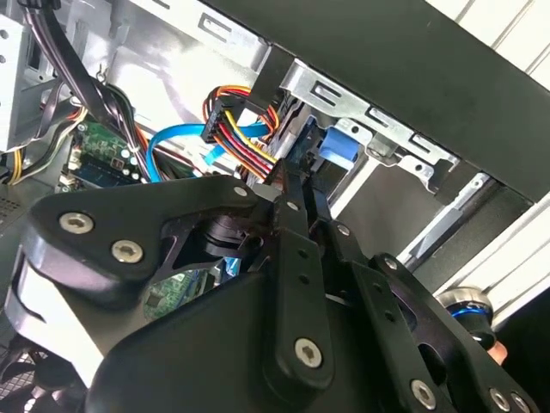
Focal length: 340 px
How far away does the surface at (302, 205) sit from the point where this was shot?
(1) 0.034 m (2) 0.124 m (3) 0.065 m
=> (2)
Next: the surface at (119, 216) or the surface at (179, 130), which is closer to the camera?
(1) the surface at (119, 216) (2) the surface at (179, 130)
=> (1)
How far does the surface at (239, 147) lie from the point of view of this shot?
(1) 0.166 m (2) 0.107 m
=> (1)
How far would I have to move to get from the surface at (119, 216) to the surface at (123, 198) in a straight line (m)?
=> 0.007 m.
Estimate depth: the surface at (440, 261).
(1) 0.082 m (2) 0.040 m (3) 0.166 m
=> (3)
